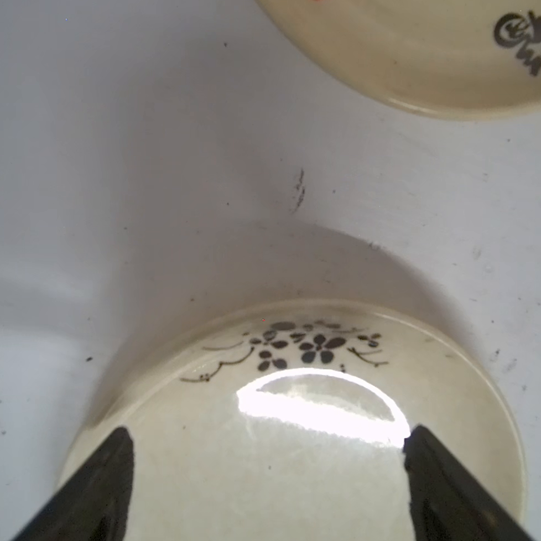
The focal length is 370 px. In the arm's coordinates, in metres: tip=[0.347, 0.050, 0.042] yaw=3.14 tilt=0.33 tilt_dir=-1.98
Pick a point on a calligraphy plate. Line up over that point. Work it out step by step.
Calligraphy plate: pixel (275, 409)
Going straight down, the gripper lands at: (255, 379)
Error right in the image ≈ 0.006 m
Error up in the image ≈ -0.011 m
Image right, in the arm's axes = (cos(yaw), sin(yaw)) = (cos(3.14), sin(3.14)) = (-1.000, 0.002)
Image up, in the arm's axes = (-sin(yaw), cos(yaw)) = (-0.002, -1.000)
Move = error right · image right + error up · image up = 0.006 · (-1.000, 0.002) + (-0.011) · (-0.002, -1.000) = (-0.006, 0.011) m
Target = tip + move = (0.347, 0.050) + (-0.006, 0.011) = (0.341, 0.061) m
Distance to move = √((-0.006)² + 0.011²) = 0.013 m
Lined up before the move (within 0.02 m)? 0.013 < 0.02, so yes
